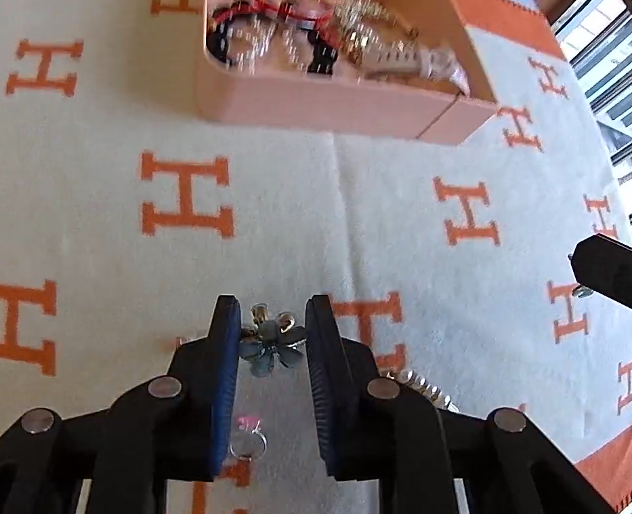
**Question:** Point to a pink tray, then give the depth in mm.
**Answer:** [336, 97], 205mm

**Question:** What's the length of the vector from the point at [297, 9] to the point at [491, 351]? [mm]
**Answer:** 246mm

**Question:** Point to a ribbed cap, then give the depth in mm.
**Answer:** No ribbed cap in view, so I can't say.

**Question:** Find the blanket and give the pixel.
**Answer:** [106, 123]

